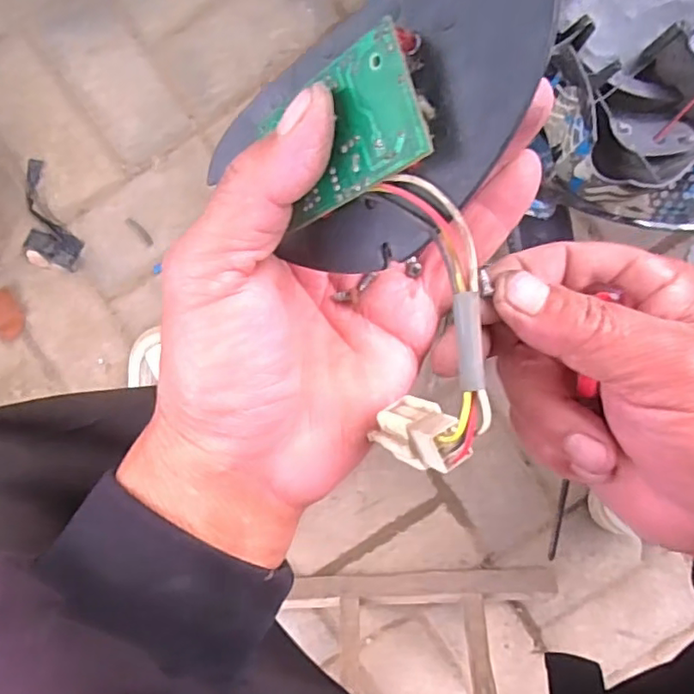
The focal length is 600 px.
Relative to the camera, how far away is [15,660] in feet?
0.53

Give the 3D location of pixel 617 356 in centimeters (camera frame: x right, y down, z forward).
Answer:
(8.7, 0.3, 19.3)

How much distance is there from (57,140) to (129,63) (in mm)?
117

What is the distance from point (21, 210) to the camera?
2.210 ft

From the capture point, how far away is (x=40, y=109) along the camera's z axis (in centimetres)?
66.1

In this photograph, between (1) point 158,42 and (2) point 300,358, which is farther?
(1) point 158,42

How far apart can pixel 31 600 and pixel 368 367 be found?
0.12 metres

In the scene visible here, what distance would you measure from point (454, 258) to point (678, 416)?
0.310ft

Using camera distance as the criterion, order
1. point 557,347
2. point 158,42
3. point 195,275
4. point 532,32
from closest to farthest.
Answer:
point 532,32, point 195,275, point 557,347, point 158,42

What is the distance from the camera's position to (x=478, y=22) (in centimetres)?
15.3

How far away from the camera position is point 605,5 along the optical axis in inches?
16.50

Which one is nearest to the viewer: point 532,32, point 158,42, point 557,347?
point 532,32

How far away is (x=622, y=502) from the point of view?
0.23m

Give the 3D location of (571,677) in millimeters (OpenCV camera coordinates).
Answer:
(134, 197, 356)

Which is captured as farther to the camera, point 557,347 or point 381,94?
point 557,347

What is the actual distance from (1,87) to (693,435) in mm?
752

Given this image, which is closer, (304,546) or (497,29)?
(497,29)

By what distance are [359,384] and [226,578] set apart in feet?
0.25

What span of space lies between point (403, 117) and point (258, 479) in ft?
0.38

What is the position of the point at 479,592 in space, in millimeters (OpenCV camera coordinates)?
(150, 277, 676)

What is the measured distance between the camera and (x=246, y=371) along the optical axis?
177mm

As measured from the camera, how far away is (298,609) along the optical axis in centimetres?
72.2

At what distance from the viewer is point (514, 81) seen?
147 millimetres
